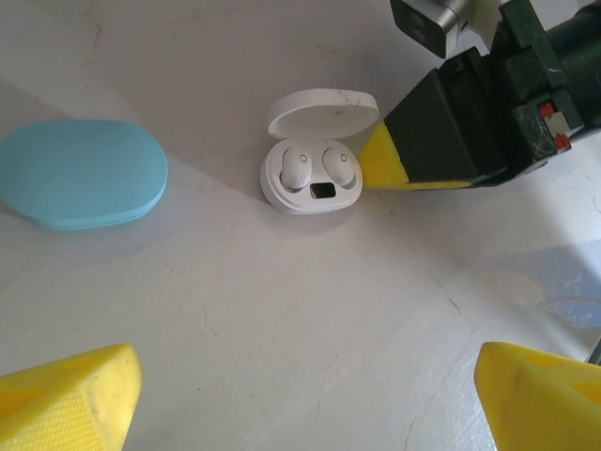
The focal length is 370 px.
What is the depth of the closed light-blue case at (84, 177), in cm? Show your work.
True span ≈ 4.2 cm
Endpoints: (84, 120), (84, 229)
Span in the image = 229 − 120 = 109 px
Depth = focal length × true span ÷ span in the image = 370 × 4.2 ÷ 109 = 14.3 cm
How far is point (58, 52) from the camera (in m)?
0.167
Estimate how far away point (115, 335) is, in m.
0.153
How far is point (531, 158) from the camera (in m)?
0.152
